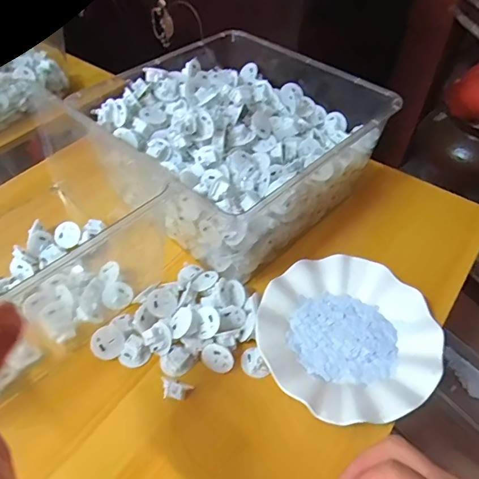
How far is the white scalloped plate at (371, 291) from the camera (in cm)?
44.0
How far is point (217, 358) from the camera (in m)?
0.416
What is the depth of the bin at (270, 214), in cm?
56.8
